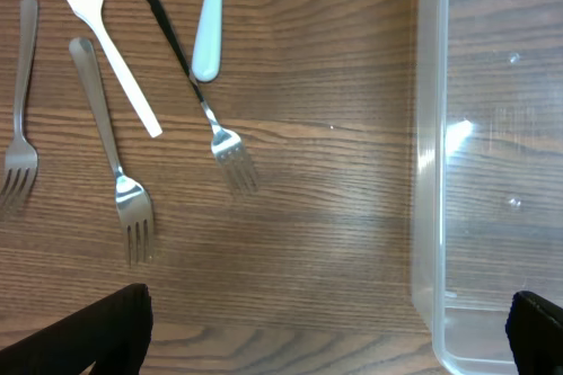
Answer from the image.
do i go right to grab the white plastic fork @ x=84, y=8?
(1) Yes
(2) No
(2) No
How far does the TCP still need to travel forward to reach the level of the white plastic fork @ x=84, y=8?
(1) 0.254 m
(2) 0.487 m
(1) 0.254 m
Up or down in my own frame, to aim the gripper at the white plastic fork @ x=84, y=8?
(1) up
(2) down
(1) up
